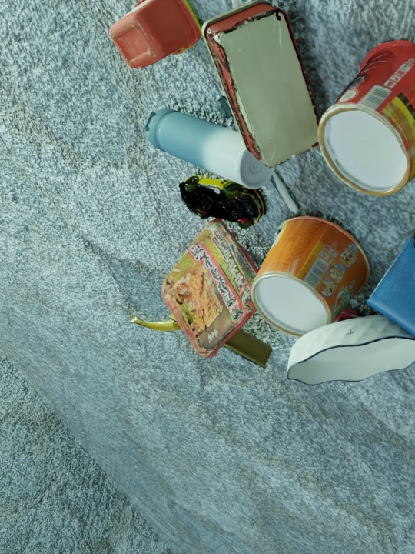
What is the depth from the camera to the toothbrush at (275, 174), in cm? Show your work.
Opposite edges: (218, 98), (300, 214)
Real size parallel to the image plane ≈ 19.4 cm
Apparent size = √((300 - 218)² + (214 - 98)²) = 142 px
Focal length ≈ 710 px
Depth = focal length × real size / apparent size = 710 × 19.4 / 142 = 97.0 cm
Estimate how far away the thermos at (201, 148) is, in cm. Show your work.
Opposite edges: (147, 120), (273, 172)
Real size parallel to the image plane ≈ 18.5 cm
Apparent size = √((273 - 147)² + (172 - 120)²) = 136 px
Depth = focal length × real size / apparent size = 710 × 18.5 / 136 = 96.6 cm
